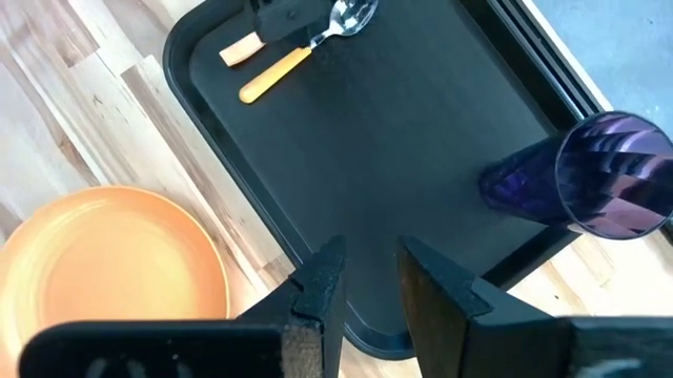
Swiping the purple cup away from the gripper: left or right, from the camera's view?
Right
Sliding the purple cup straight sideways out of the frame, which way is the shorter trip, left or right?
Right
